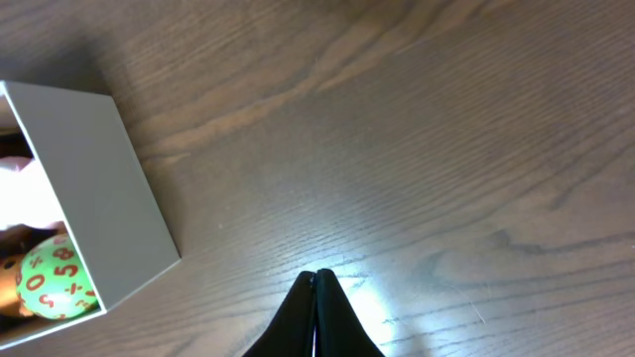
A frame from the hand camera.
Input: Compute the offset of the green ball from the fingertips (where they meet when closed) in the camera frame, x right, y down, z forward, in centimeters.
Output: -19.8, 5.3, 14.9
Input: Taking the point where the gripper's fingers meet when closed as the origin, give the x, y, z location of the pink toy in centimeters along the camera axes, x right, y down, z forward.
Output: -22.0, -1.2, 15.2
